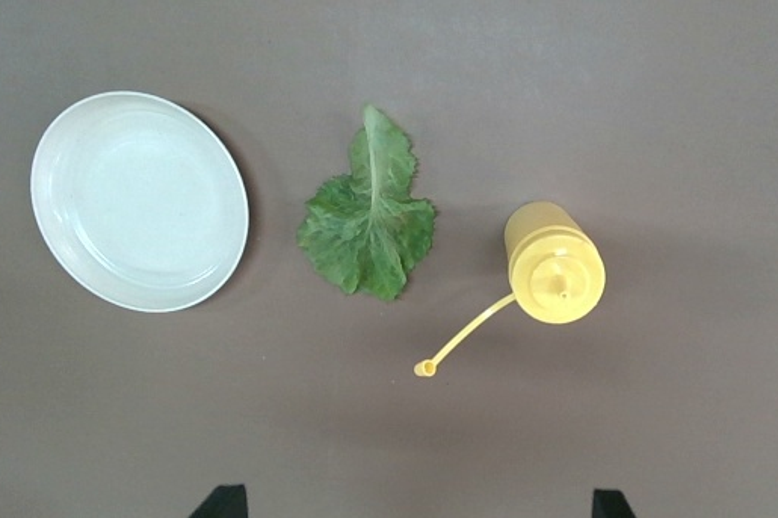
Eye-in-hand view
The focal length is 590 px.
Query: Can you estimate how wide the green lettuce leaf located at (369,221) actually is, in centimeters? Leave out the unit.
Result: 11.0
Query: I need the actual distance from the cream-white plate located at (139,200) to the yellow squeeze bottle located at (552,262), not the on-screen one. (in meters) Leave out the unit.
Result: 0.402
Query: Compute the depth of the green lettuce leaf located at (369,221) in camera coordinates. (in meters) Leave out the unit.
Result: 0.523
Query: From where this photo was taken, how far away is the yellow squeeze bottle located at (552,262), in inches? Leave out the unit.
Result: 14.7
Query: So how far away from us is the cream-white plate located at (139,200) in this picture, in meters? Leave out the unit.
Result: 0.541
